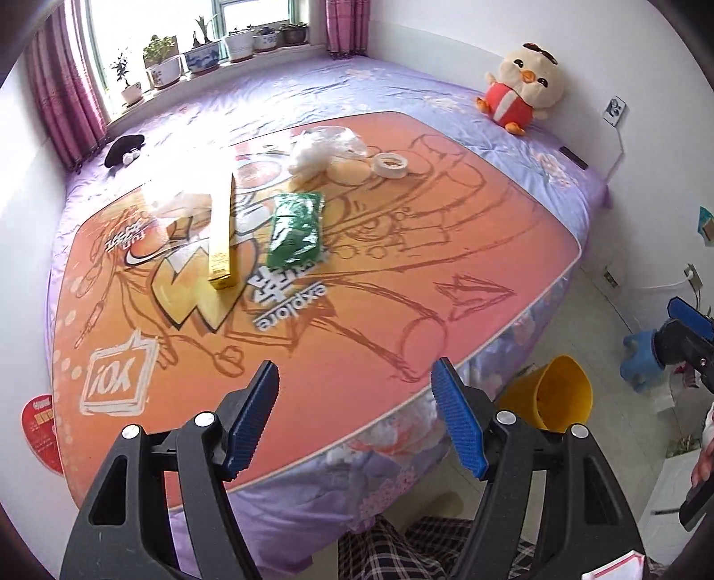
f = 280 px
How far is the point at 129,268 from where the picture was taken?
7.6 inches
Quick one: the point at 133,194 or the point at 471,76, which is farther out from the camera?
The point at 471,76
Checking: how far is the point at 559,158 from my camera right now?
33.4 inches
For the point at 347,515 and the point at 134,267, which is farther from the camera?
The point at 347,515
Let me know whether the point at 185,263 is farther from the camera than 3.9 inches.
Yes
